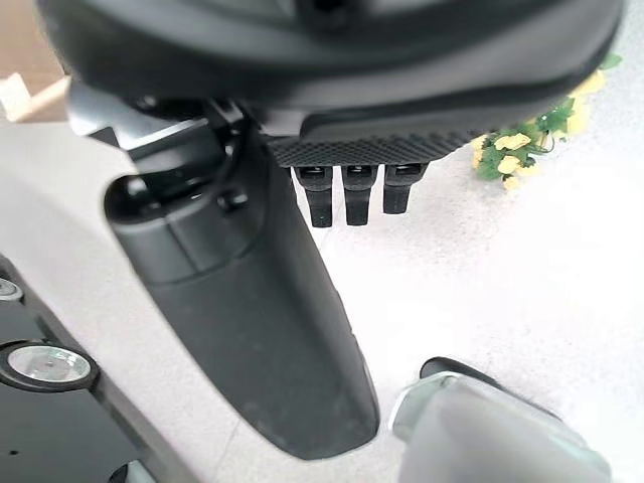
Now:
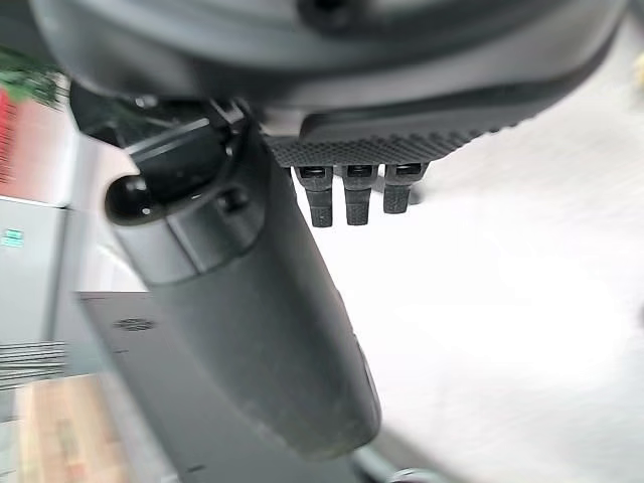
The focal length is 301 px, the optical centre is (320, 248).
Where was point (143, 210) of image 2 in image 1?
on the gripper
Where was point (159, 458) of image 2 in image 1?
out of view
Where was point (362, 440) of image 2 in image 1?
on the gripper
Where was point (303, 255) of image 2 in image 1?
on the gripper
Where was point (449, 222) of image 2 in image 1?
hidden
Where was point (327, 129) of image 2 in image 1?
on the gripper
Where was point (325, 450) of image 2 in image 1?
on the gripper
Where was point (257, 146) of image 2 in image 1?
on the gripper
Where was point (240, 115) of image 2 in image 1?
on the gripper
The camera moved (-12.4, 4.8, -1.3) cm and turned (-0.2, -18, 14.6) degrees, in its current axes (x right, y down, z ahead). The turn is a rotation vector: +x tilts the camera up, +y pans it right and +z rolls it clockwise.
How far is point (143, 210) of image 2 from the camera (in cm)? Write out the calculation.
Match in image 1: it moves with the camera, so can't triangulate
Depth by eye ≈ 5.4 cm
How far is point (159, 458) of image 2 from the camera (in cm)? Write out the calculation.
Match in image 1: out of view, so can't triangulate
Depth by eye ≈ 45.7 cm
